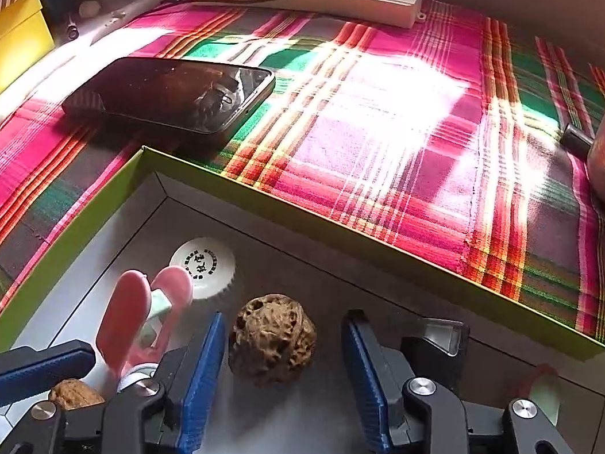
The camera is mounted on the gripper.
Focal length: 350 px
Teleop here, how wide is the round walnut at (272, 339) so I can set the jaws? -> Around 3 cm.
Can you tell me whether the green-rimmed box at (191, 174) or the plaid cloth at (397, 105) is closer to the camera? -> The green-rimmed box.
